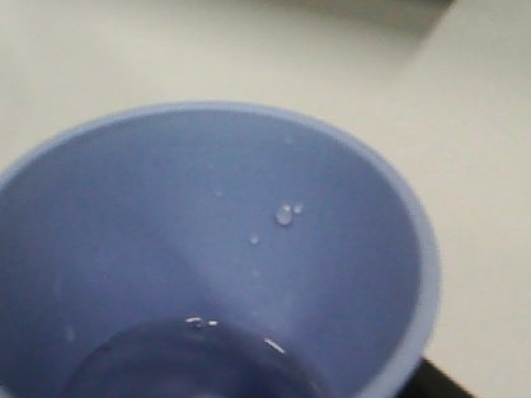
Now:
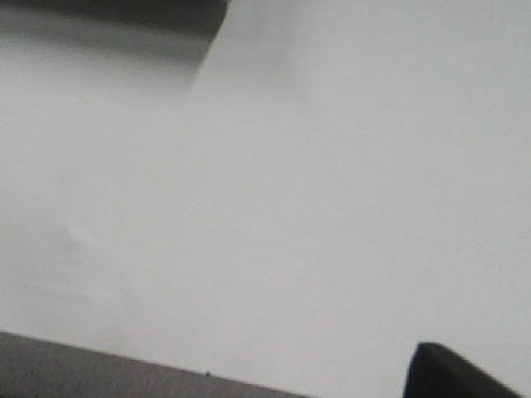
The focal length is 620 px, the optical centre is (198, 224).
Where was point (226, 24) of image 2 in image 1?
out of view
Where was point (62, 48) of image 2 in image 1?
[244, 5]
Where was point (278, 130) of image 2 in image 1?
[520, 137]
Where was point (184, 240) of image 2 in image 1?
hidden
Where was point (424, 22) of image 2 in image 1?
out of view
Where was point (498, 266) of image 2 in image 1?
out of view
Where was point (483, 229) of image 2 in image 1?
out of view
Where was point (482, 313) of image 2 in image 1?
out of view
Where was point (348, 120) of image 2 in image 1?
out of view
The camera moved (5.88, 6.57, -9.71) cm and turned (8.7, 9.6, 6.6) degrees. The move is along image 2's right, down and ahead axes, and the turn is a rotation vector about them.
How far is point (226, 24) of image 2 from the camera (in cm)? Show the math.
In image 1: out of view, so can't triangulate
Estimated depth ≈ 48.6 cm
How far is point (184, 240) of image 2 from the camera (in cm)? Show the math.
In image 1: hidden, so can't triangulate
Estimated depth ≈ 53.8 cm
